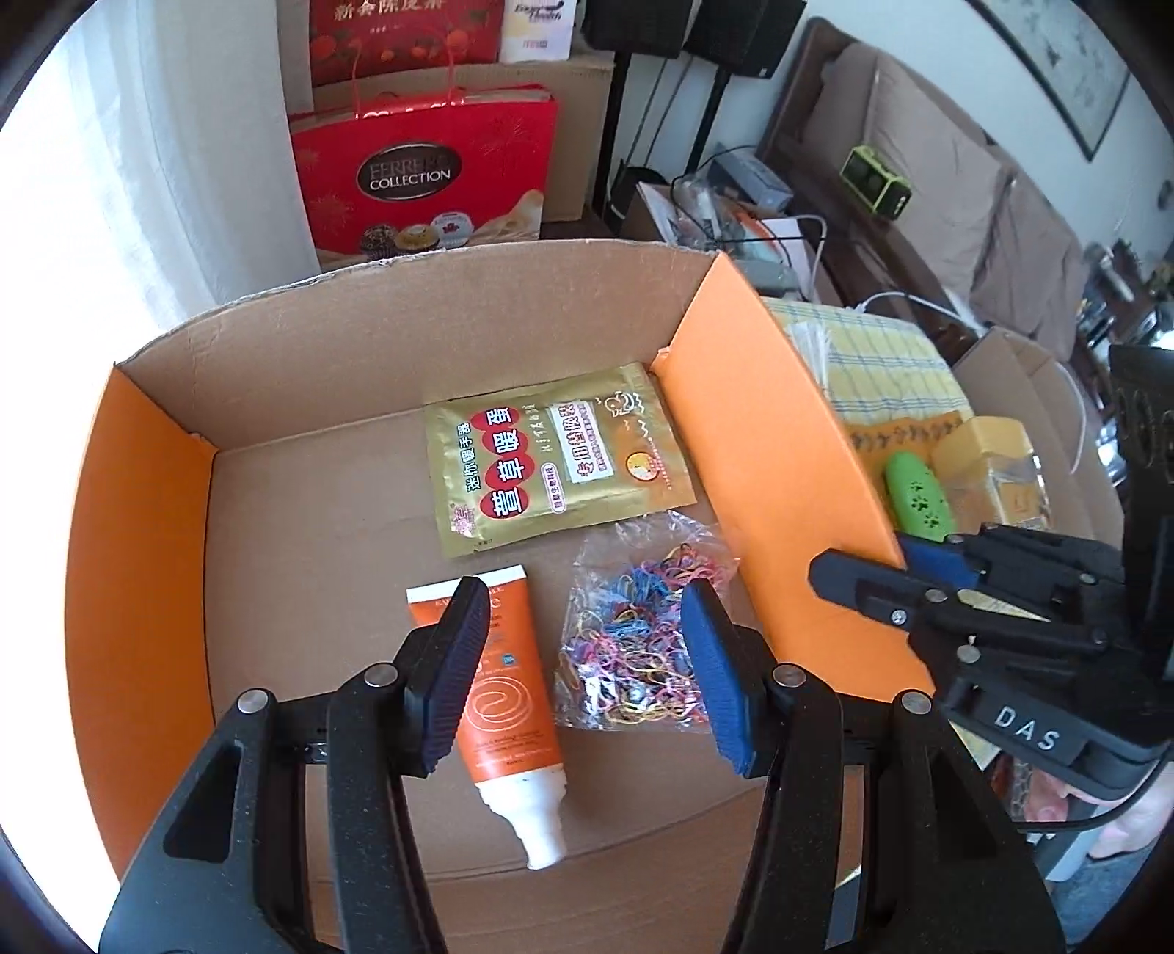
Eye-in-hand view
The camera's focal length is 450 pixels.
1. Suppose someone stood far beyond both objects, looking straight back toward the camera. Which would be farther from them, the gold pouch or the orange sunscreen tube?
the orange sunscreen tube
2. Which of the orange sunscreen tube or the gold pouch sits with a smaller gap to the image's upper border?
the gold pouch
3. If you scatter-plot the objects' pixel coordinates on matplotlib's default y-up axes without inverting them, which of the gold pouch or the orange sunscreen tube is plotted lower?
the gold pouch
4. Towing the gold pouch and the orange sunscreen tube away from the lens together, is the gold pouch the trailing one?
no
